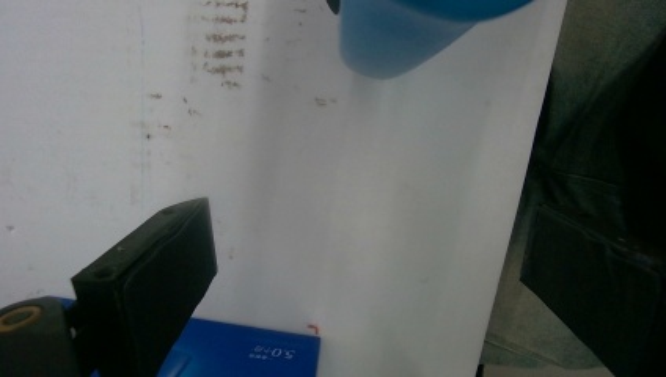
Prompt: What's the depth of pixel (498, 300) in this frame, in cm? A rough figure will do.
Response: about 36cm

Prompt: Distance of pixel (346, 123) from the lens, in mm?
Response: about 257mm

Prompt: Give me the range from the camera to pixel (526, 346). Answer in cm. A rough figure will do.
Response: about 36cm

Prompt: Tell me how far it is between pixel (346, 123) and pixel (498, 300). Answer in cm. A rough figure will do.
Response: about 26cm

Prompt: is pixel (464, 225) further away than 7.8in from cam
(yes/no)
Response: yes

